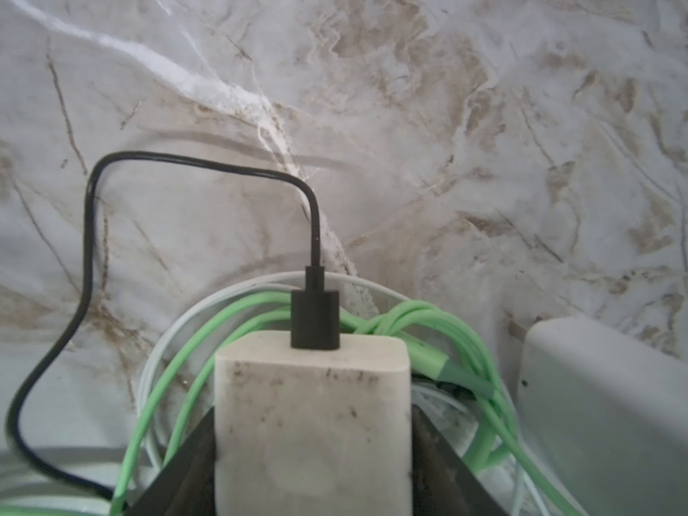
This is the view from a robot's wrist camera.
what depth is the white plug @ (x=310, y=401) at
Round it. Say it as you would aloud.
Seven centimetres.
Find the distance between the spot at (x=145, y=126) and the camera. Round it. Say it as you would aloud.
Eleven centimetres.
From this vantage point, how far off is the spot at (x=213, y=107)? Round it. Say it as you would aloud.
Twelve centimetres.
